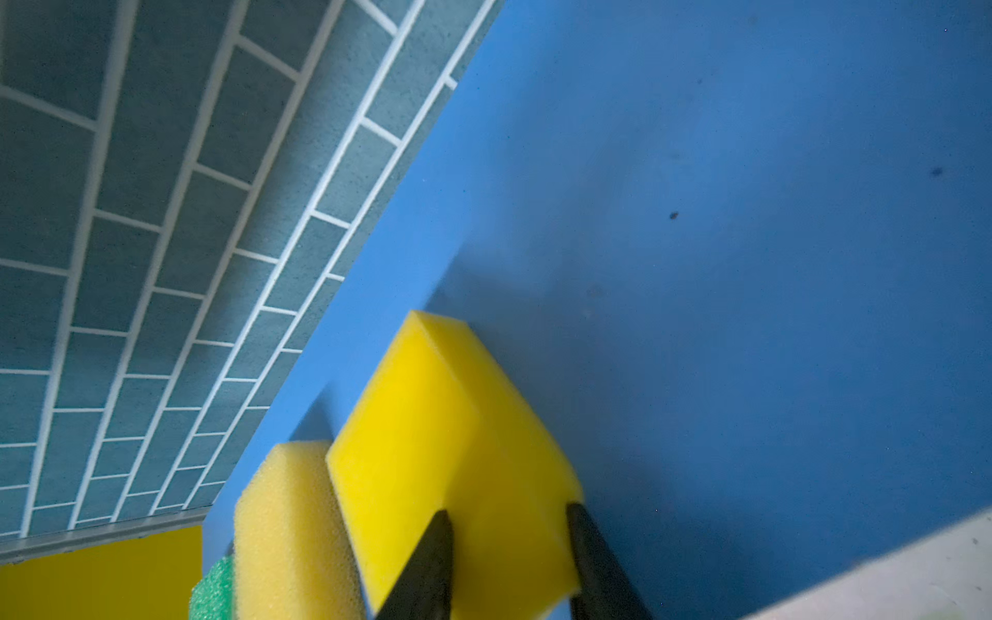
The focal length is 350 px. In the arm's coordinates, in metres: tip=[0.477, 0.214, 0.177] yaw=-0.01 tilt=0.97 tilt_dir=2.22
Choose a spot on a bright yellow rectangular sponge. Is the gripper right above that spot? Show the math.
Bright yellow rectangular sponge: pixel (430, 429)
Going straight down, the gripper lands at: (500, 524)
Gap right in the picture ≈ -0.014 m
Gap up in the picture ≈ 0.024 m
Picture right, in the arm's axes = (cos(yaw), sin(yaw)) = (cos(-0.01), sin(-0.01)) = (1.000, -0.010)
Picture up, in the arm's axes = (-sin(yaw), cos(yaw)) = (0.010, 1.000)
Move = gap right × picture right + gap up × picture up = -0.014 × (1.000, -0.010) + 0.024 × (0.010, 1.000) = (-0.014, 0.024) m
New position = tip + move = (0.477, 0.214) + (-0.014, 0.024) = (0.463, 0.238) m
Length of the move = √((-0.014)² + 0.024²) = 0.028 m
Lined up (within 0.02 m)? 0.028 ≥ 0.02, so no
